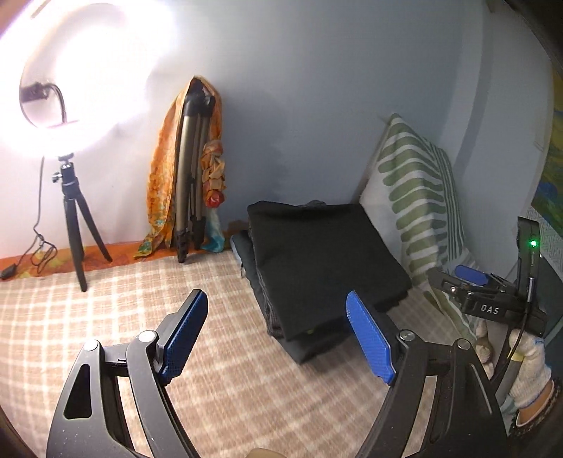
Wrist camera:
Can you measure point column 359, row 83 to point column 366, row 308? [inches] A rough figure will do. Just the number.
22
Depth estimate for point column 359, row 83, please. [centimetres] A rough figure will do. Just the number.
42
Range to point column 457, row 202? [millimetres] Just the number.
714
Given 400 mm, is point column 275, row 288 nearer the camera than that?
yep
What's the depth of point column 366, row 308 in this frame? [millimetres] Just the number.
93
